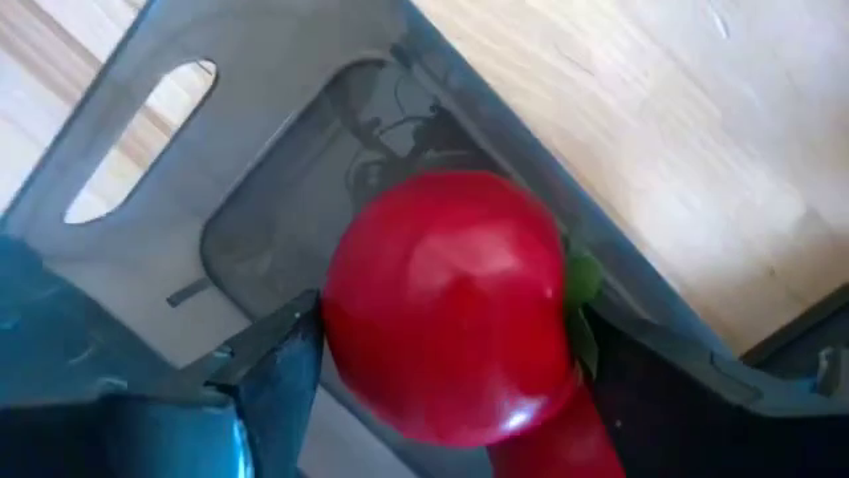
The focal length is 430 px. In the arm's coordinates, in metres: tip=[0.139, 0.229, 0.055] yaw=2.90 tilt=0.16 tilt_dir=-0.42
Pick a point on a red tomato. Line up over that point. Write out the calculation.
Red tomato: pixel (445, 306)
Going straight down, the gripper lands at: (465, 312)
Offset right in the image ≈ -0.004 m
Offset up in the image ≈ 0.011 m
Image right, in the arm's axes = (cos(yaw), sin(yaw)) = (cos(2.90), sin(2.90)) = (-0.971, 0.239)
Image up, in the arm's axes = (-sin(yaw), cos(yaw)) = (-0.239, -0.971)
Move = offset right × image right + offset up × image up = -0.004 × (-0.971, 0.239) + 0.011 × (-0.239, -0.971) = (0.001, -0.012) m
New position = tip + move = (0.139, 0.229) + (0.001, -0.012) = (0.140, 0.217) m
Length of the move = √(0.001² + (-0.012)²) = 0.012 m
Lined up before moving (within 0.02 m)? 0.012 < 0.02, so yes
